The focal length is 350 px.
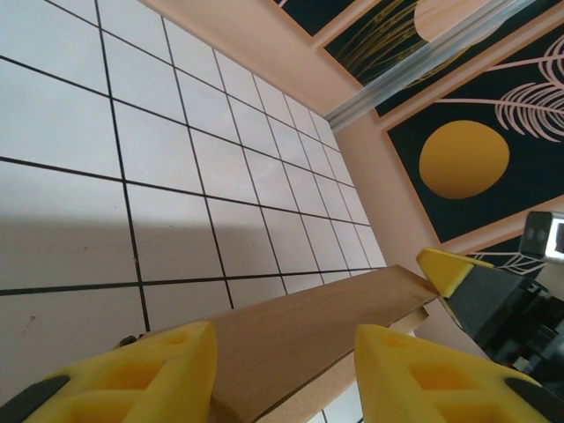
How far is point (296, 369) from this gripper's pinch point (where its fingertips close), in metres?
0.032

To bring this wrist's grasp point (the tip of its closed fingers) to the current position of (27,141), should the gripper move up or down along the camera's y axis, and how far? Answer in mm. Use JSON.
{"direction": "up", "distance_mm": 91}

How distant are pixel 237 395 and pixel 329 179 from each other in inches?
25.63

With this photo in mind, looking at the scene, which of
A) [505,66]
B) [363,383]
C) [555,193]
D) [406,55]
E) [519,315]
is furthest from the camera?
[406,55]

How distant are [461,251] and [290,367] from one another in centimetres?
74.0

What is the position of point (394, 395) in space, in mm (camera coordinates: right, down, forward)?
(21, 34, 64)

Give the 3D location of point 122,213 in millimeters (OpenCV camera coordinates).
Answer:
(-141, 0, 310)

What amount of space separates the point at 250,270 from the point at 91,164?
7.94 inches

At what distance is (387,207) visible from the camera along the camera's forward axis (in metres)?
0.852

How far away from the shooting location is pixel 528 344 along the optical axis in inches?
9.96

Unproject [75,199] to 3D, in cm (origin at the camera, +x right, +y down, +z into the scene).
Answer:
(-16.7, -1.1, 28.1)

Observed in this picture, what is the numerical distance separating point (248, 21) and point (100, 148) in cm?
41.1

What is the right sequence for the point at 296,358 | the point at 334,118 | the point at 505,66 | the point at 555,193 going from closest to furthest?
the point at 296,358 < the point at 555,193 < the point at 505,66 < the point at 334,118

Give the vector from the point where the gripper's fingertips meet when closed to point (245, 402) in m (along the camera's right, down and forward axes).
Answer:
(-0.011, 0.019, 0.003)

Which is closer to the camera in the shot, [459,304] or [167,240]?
[459,304]

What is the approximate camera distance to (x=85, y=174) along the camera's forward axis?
0.299m

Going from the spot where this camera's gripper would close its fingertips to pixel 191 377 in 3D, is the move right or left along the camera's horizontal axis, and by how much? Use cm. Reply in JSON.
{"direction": "left", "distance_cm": 2.0}

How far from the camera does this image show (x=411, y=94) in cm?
85.2

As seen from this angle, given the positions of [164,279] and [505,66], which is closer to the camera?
[164,279]

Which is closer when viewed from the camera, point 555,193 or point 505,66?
point 555,193

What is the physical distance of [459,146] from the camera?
77.7 cm

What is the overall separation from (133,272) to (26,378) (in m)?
0.102

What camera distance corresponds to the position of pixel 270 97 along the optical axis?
2.220 feet

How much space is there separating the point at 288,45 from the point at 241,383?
69.3cm

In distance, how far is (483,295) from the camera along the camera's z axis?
0.871ft

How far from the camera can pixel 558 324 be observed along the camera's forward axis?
24.8 cm

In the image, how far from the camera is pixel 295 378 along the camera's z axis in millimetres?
114
